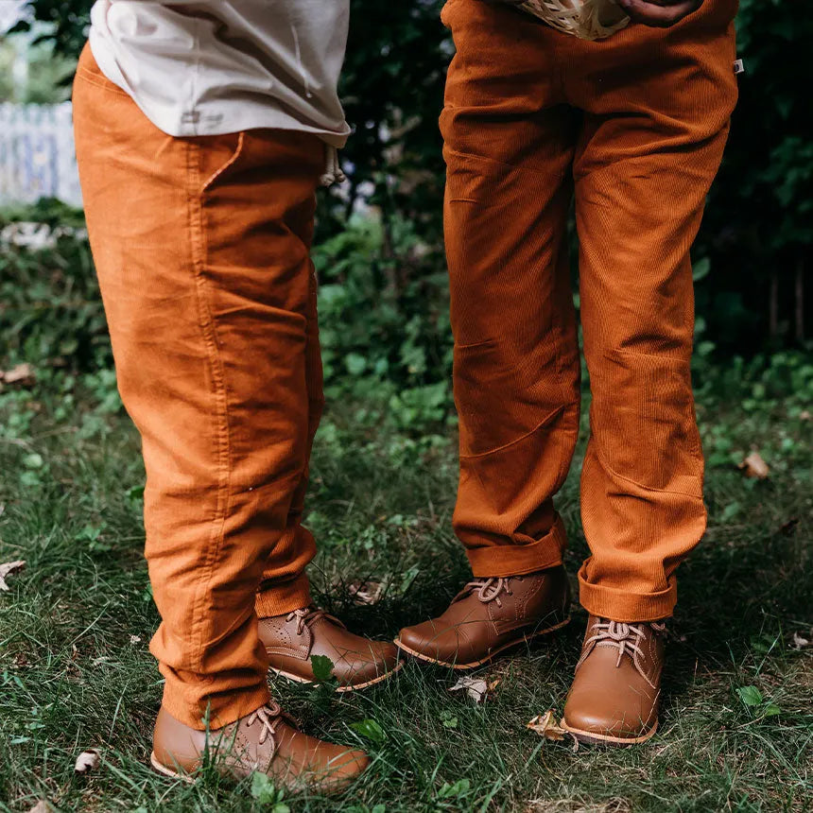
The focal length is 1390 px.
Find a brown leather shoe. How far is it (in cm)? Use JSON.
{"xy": [256, 752], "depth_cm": 127.0}
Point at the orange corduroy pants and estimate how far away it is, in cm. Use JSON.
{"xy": [210, 373], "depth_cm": 117.7}
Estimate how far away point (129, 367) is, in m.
1.19
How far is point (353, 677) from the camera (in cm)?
144.6
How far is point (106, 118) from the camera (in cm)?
116.0
